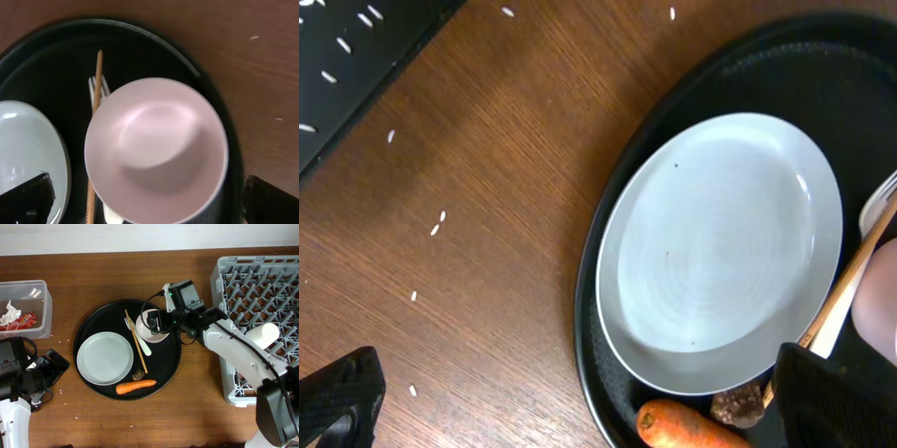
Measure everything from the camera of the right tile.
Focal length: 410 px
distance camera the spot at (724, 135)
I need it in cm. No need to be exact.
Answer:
It's 26 centimeters away.
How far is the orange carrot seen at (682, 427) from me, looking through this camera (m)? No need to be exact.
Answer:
0.27 meters from the camera.
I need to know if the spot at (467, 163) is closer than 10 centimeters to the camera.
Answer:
no
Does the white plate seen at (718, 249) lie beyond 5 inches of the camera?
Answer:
yes
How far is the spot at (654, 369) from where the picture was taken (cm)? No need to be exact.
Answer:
Looks like 27 centimeters.
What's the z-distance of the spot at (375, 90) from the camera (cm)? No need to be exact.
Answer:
The camera is 19 centimeters from the spot at (375, 90).
